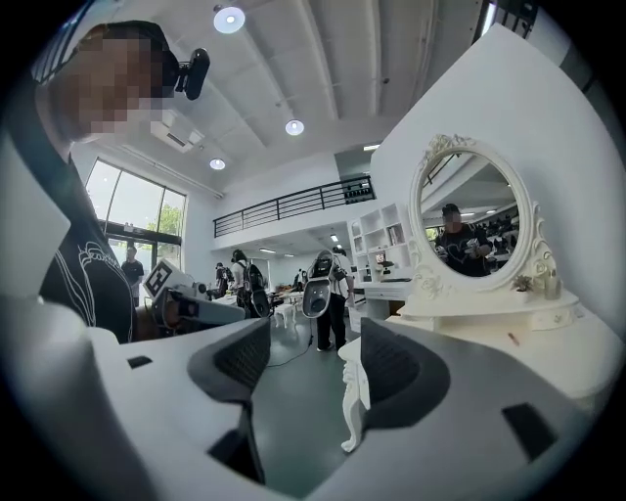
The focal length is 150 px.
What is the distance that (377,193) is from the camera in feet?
12.001

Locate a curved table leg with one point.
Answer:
[354,401]

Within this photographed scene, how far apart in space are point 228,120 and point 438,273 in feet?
18.711

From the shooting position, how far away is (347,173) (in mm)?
4365

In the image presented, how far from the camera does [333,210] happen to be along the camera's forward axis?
414.9 centimetres

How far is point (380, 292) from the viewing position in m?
1.806

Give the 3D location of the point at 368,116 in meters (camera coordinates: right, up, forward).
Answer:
(1.947, 4.624, 3.987)

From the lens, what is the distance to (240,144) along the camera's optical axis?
4.170m

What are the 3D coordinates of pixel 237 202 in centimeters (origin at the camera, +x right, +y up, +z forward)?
(-285.8, 174.4, 508.0)

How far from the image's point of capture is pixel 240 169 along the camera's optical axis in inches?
200.84

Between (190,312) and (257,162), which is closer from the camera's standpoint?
(190,312)

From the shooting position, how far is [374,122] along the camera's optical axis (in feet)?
13.025

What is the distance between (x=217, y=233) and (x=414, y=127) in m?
6.389

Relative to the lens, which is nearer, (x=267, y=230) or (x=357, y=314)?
(x=357, y=314)

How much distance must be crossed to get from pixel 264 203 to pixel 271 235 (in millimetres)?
1165

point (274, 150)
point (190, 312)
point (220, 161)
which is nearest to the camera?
point (190, 312)

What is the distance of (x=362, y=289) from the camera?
210.2cm

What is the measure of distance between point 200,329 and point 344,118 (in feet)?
20.458
